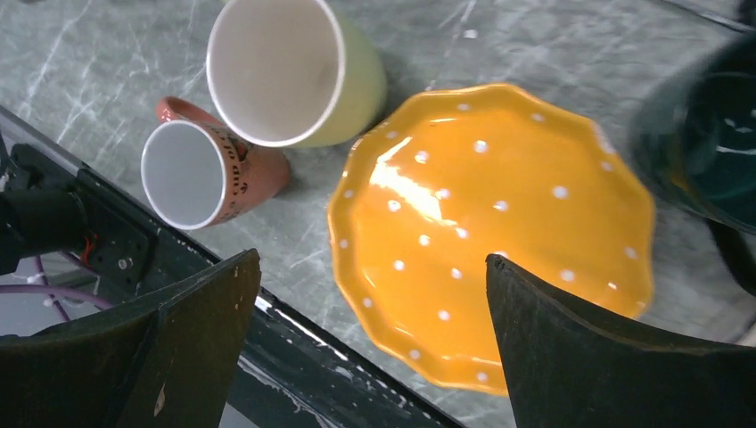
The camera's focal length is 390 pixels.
How much reach is still needed along the approach axis to get level with the dark teal mug at column 713, row 151?
A. 0.049 meters
B. 0.162 meters
C. 0.089 meters
=> C.
In this picture, the dark teal mug at column 713, row 151 is left of the gripper or right?
A. right
B. left
=> A.
